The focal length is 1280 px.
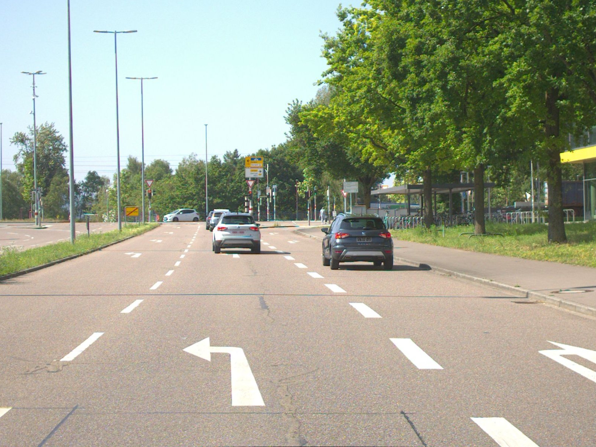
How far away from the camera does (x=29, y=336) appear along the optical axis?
1502 centimetres

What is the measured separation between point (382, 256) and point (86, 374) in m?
22.8

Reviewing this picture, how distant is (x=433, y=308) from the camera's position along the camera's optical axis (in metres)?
19.9

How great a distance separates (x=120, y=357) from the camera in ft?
42.5

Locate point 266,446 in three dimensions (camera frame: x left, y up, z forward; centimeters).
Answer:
(20, -139, 801)

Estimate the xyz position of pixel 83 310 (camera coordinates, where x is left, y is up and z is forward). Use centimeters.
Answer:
(316, -128, 1890)

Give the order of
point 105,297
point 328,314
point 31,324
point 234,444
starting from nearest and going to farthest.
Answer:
point 234,444 → point 31,324 → point 328,314 → point 105,297

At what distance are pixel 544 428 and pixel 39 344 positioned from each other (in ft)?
23.4

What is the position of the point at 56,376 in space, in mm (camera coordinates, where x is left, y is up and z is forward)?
(2178, -1370, 11511)

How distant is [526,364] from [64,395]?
4819mm

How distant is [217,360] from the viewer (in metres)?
12.8

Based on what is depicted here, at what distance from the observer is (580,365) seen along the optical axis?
41.6 ft

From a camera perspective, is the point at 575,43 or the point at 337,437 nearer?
the point at 337,437

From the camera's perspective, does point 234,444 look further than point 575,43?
No

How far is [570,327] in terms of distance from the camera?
16945 mm

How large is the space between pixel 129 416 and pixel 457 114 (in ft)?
125

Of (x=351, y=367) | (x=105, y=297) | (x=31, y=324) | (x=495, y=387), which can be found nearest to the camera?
(x=495, y=387)

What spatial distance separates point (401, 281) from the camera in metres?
27.9

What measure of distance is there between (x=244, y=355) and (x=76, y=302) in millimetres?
7927

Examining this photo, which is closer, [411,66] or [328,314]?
[328,314]

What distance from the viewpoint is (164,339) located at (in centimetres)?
1468

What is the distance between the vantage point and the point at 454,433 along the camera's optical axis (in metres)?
8.63

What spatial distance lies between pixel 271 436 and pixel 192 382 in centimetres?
273
